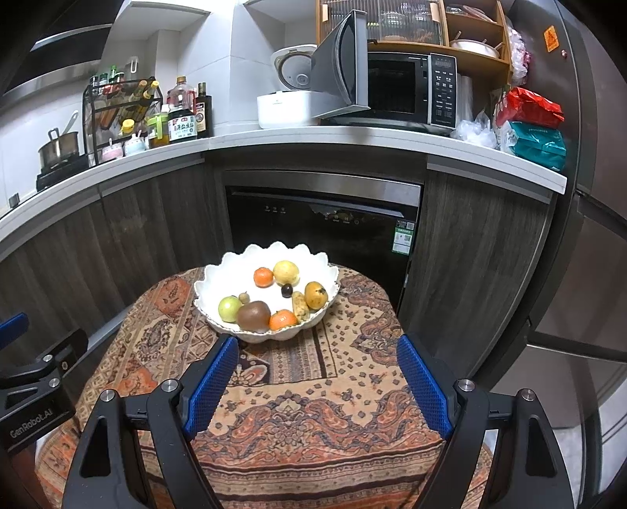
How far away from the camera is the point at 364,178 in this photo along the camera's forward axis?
53.0 cm

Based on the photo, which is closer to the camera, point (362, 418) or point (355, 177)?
point (362, 418)

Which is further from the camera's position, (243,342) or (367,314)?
(367,314)

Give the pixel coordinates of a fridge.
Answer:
(588, 234)

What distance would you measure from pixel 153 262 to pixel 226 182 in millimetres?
347

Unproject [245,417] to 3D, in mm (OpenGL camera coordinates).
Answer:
(-100, -208, -282)

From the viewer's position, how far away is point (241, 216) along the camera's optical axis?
76.2cm

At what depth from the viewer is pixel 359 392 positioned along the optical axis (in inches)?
12.60

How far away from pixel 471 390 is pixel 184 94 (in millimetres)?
947

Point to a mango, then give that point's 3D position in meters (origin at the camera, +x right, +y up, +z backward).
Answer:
(315, 294), at (-0.002, -0.043, -0.418)

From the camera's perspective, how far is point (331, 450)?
24.4 cm

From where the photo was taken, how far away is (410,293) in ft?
2.065

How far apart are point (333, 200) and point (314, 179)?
0.237 feet

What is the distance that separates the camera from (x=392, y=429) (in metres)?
0.263

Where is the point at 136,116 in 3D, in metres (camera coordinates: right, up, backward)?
(-0.777, 0.659, -0.658)

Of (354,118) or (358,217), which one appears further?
(354,118)

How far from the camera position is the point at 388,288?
0.655 metres

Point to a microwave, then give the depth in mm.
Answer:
(407, 88), 546 mm

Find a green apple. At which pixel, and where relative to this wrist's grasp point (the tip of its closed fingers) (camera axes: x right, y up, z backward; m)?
[229,309], offset (-0.161, -0.037, -0.291)

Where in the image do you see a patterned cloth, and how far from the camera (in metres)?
(313, 410), 0.298 metres

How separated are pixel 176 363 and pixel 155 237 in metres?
0.410

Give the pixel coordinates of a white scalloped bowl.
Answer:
(274, 250)

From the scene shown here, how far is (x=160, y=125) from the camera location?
562 millimetres
